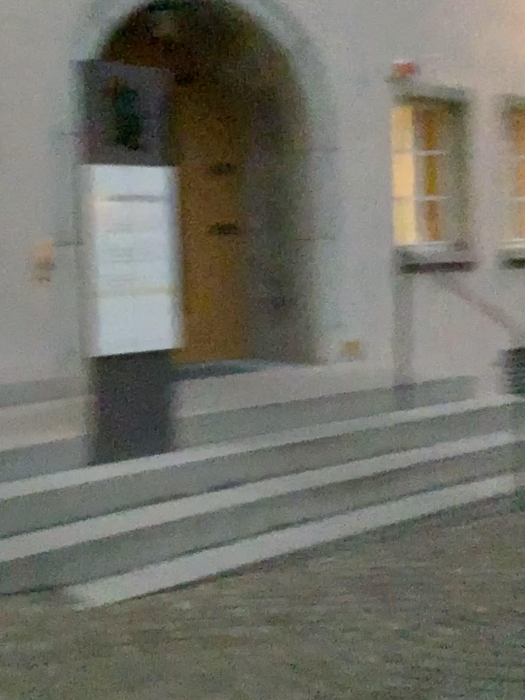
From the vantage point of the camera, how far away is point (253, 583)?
4185mm

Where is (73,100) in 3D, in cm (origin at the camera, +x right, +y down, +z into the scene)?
(-96, -126, 477)

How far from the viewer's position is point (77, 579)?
402 centimetres

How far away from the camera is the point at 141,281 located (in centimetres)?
496

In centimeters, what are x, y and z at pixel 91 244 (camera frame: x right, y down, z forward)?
(-85, -52, 473)

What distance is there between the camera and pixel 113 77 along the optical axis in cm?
480

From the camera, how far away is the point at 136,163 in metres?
4.87

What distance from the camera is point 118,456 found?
4.92 m

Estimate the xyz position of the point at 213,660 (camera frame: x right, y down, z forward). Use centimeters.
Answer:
(-17, 106, 339)

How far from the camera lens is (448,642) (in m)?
3.67

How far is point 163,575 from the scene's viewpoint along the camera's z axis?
4176 millimetres

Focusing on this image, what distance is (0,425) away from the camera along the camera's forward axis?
464 centimetres
